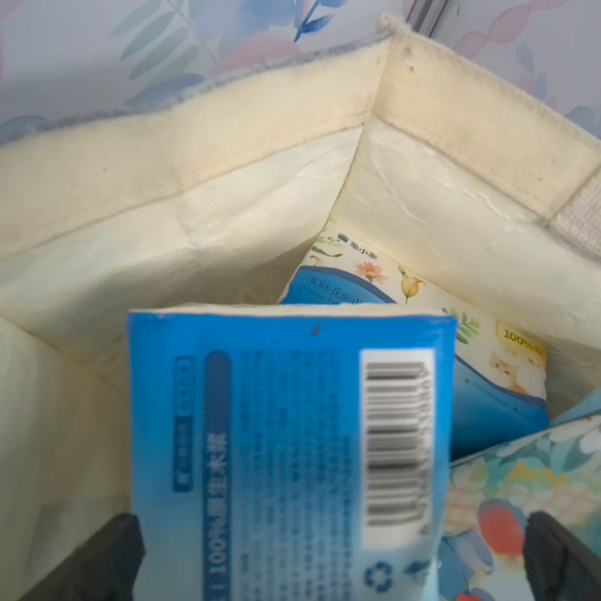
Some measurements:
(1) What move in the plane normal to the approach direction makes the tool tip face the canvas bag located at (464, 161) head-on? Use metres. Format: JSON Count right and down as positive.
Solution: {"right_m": 0.049, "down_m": -0.063}
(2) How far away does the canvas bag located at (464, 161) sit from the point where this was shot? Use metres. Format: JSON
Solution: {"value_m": 0.151}
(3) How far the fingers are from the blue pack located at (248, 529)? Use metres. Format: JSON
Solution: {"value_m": 0.020}
